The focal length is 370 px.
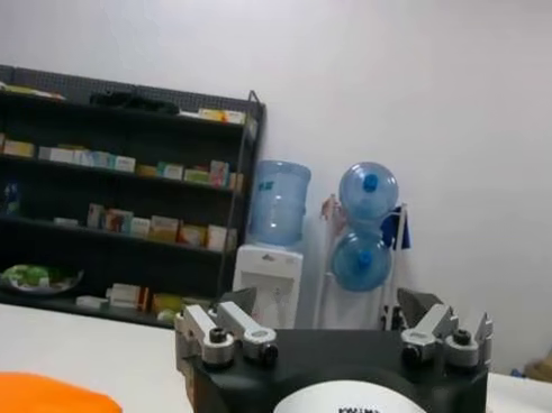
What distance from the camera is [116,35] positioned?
2.242 m

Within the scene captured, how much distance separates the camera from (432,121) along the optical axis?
2.006 meters

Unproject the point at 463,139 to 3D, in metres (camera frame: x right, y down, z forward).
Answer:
(1.051, -0.375, 1.981)

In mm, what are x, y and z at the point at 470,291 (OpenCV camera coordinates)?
(1076, 469, 1943)

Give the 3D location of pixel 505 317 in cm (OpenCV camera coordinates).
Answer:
(126.6, 61.1, 191.4)

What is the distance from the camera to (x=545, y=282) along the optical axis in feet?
6.222

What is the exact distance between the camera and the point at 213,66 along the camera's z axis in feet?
7.108

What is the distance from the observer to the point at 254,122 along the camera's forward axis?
2077 millimetres

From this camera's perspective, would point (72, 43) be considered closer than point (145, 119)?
No

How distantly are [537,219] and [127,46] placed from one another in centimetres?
253.4

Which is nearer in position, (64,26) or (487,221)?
(487,221)

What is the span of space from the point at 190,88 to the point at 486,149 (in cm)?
170.9

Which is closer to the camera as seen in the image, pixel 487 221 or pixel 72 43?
pixel 487 221

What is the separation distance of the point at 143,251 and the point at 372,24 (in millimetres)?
1816

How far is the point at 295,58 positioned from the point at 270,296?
1328 mm

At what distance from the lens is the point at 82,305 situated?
6.165 ft

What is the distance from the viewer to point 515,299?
75.28 inches

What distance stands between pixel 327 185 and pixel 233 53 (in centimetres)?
93.4

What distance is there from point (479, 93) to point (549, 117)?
0.410 metres

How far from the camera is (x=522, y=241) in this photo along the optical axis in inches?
75.65

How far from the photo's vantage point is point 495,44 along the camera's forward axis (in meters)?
1.980
